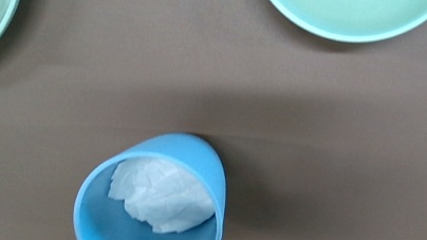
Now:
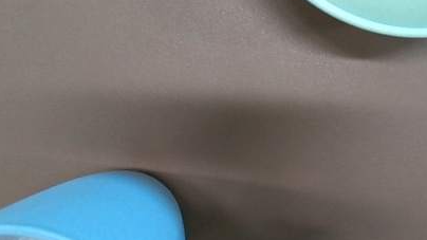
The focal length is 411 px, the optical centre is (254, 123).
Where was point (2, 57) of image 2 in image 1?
[98, 62]
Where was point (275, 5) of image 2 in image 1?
[277, 18]
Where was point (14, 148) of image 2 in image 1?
[107, 122]
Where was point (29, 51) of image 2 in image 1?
[115, 57]
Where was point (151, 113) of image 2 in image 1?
[197, 95]
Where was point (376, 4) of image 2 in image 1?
[342, 17]
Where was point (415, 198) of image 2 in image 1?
[380, 145]
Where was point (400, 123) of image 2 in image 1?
[366, 94]
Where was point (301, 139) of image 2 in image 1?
[299, 108]
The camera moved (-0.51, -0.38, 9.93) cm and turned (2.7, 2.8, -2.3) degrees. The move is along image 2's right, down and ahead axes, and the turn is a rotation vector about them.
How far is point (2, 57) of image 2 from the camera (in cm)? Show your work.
In image 1: (98, 62)
Lens distortion: small
Without the rotation = (98, 62) rotated by (-2.7, -2.8, 2.3) degrees = (78, 74)
Shift in x = 78 − 2 = 76 px
Pixels from centre = 78 − 254 = -176 px
Depth = (focal length × move right − pixels from centre × move ahead) ÷ shift = (411 × (-0.51) − (-176) × 9.93) ÷ 76 = (-209.61 − (-1747.68)) ÷ 76 = 1538.07 ÷ 76 = 20.2 cm
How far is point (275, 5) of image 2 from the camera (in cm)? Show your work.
In image 1: (277, 18)
Lens distortion: small
Without the rotation = (277, 18) rotated by (-2.7, -2.8, 2.3) degrees = (261, 39)
Shift in y = 39 − 5 = 34 px
Pixels from centre = 39 − 123 = -84 px
Depth = (focal length × move down − pixels from centre × move ahead) ÷ shift = (411 × (-0.38) − (-84) × 9.93) ÷ 34 = (-156.18 − (-834.12)) ÷ 34 = 677.94 ÷ 34 = 19.9 cm
